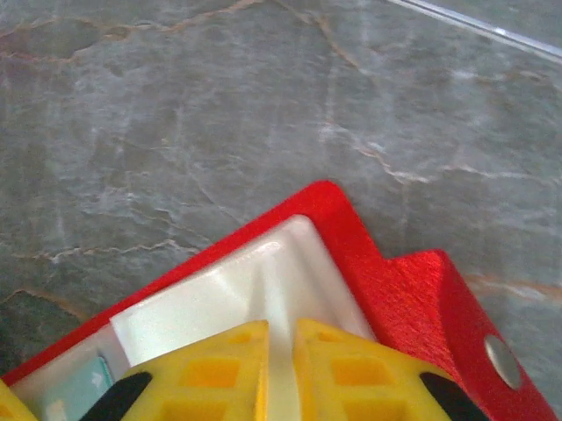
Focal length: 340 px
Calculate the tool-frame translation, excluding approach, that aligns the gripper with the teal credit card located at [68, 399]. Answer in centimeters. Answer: Shift 7.2 cm left and 3.4 cm down.
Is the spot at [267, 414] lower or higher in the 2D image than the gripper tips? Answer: In the 2D image, the spot at [267, 414] appears lower than the gripper tips.
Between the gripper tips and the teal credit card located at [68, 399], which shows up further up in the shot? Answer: The gripper tips are further up in the shot.
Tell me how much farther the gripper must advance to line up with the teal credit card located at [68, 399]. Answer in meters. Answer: About 0.005 m, forward only.
